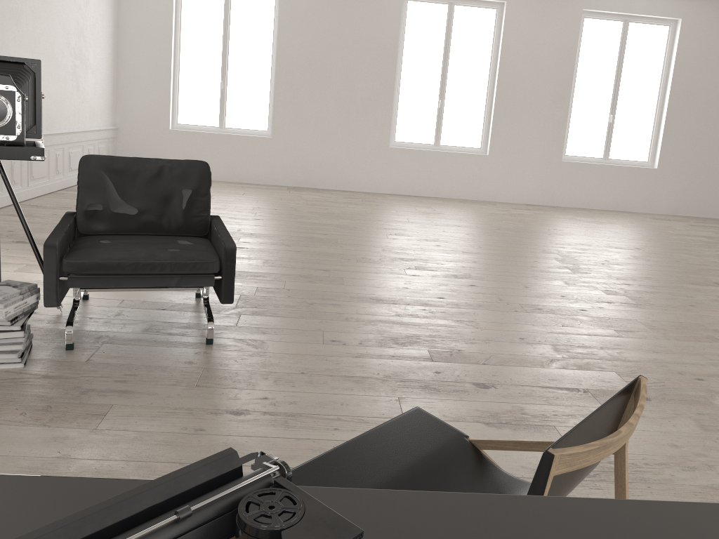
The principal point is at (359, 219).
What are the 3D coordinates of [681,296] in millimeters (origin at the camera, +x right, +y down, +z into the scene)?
(2851, 679, 5497)

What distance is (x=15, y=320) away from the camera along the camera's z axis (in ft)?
9.85

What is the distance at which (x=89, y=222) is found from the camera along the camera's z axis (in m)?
3.83

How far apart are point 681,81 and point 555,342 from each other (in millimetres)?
8892

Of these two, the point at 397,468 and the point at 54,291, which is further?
the point at 54,291

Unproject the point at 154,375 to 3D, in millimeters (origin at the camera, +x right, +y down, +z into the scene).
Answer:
(-1017, 769, 3072)

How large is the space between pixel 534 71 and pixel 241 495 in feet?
36.3

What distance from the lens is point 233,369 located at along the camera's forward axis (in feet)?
10.5

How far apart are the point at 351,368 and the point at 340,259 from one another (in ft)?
8.23

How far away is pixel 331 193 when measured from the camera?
10433 mm

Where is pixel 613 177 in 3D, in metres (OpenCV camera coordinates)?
(4.60, -0.76, 11.25)

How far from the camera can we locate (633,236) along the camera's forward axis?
8.55 metres

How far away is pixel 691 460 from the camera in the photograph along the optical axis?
2.69m

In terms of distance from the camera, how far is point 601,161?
11.3m

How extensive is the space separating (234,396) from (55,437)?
0.77 metres

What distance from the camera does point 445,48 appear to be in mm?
10817

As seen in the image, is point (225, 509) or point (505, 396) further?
point (505, 396)

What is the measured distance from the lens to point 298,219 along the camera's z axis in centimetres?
773

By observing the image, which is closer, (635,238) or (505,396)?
(505,396)

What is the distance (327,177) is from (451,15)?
3530 millimetres

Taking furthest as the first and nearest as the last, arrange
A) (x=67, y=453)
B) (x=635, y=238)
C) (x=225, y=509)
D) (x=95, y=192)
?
(x=635, y=238)
(x=95, y=192)
(x=67, y=453)
(x=225, y=509)

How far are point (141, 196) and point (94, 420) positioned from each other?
5.54 ft

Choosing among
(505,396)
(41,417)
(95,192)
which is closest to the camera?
(41,417)
